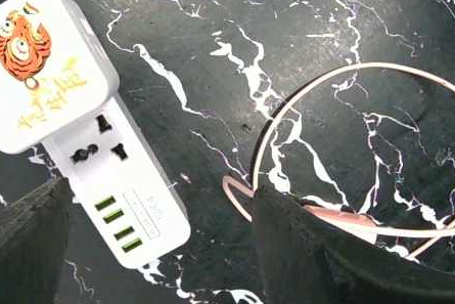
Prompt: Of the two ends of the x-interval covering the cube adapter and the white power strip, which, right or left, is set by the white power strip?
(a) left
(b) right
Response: b

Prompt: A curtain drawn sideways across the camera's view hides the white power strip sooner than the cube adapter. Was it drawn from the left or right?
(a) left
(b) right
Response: b

